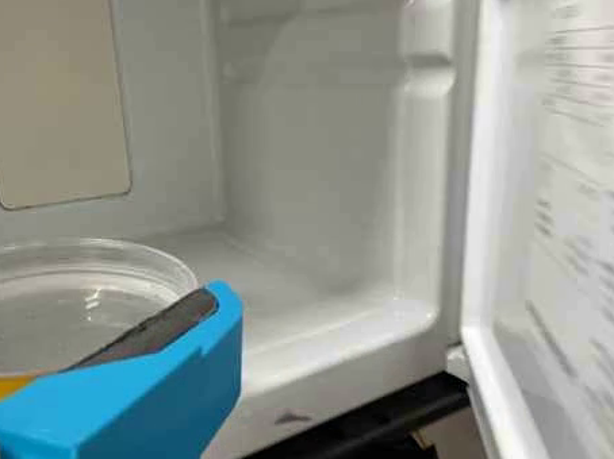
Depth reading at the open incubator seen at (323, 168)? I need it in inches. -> 15.9 inches
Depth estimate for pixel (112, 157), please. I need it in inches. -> 18.6 inches
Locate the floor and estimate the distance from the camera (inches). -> (256, 282), 16.3 inches
